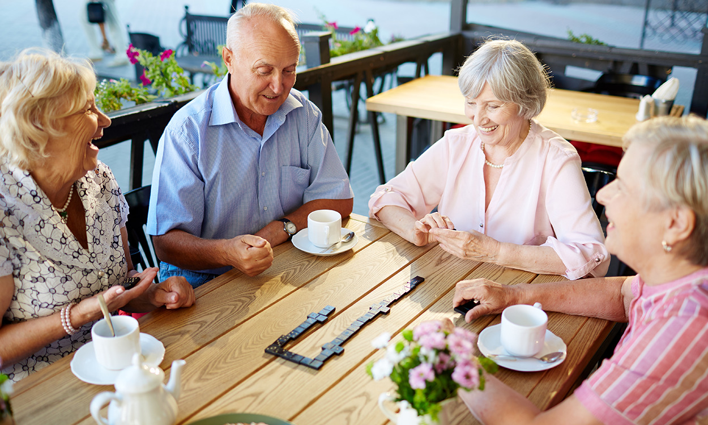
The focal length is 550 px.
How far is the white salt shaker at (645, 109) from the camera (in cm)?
320.5
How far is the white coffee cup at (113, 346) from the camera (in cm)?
116.6
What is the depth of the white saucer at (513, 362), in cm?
126.4
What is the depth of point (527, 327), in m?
1.220
